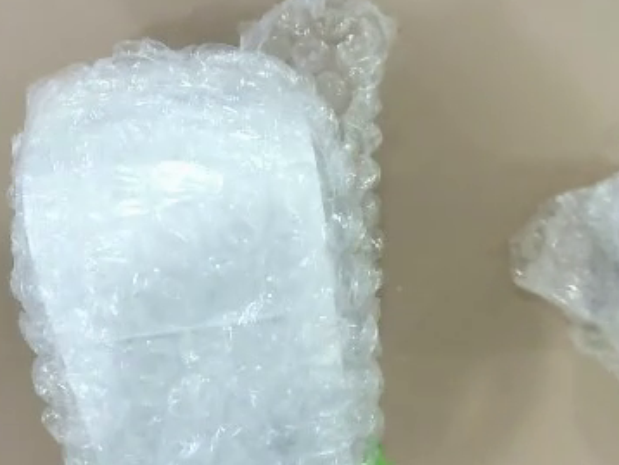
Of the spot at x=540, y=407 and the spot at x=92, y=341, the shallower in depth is the spot at x=92, y=341.
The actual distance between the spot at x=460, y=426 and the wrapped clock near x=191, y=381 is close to 15.4cm.
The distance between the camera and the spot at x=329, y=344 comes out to 9.8cm.
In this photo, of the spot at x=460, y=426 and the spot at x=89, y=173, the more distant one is the spot at x=460, y=426.
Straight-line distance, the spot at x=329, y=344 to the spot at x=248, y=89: 4.1cm.
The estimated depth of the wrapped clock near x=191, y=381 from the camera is 9.3cm.
